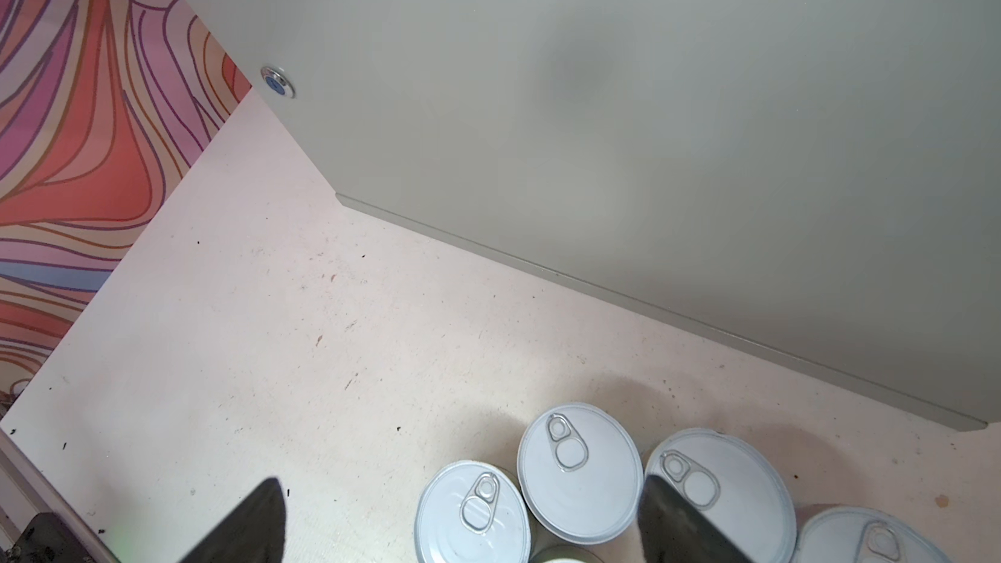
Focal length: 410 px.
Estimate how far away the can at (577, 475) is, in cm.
24.9
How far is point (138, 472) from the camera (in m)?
0.394
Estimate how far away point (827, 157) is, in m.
0.157
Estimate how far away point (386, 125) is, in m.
0.287
